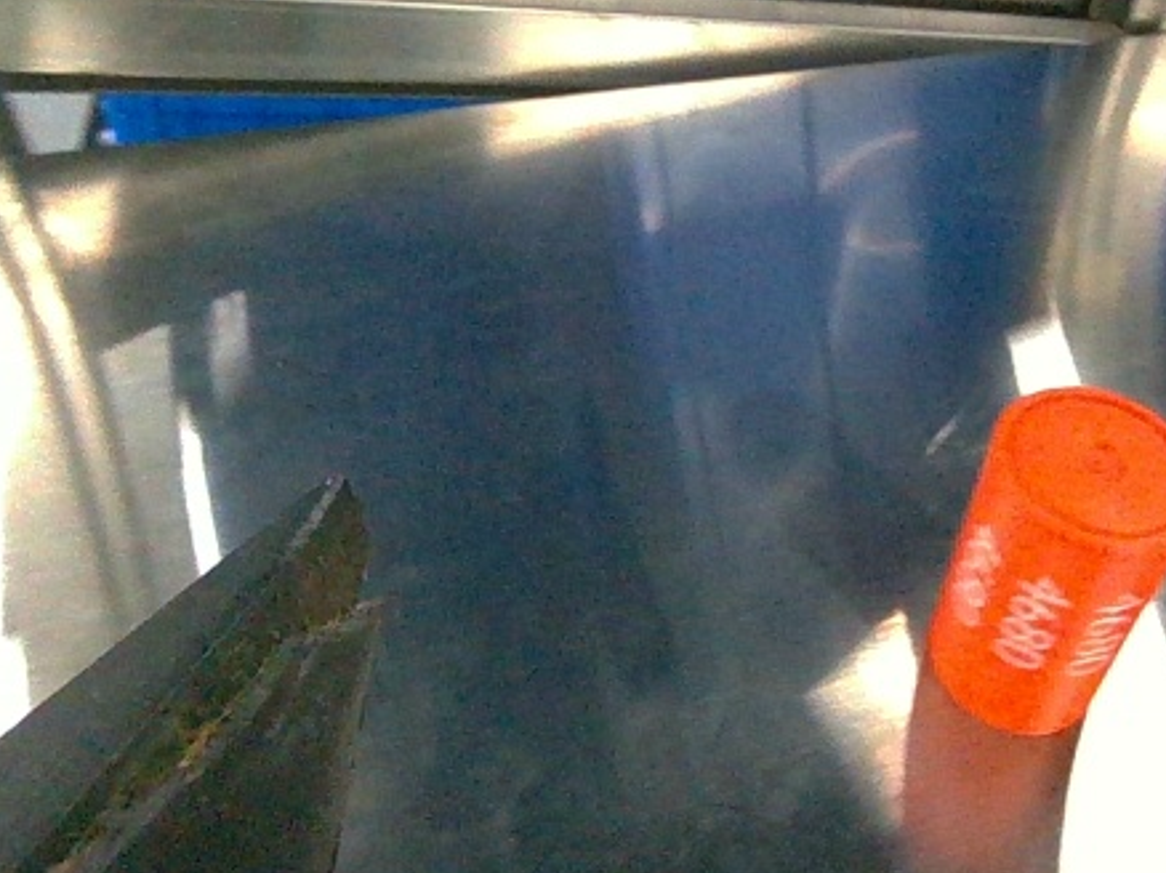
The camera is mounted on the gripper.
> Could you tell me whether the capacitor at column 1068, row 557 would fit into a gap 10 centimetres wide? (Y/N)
Y
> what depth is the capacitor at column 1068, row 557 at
around 23.3 centimetres
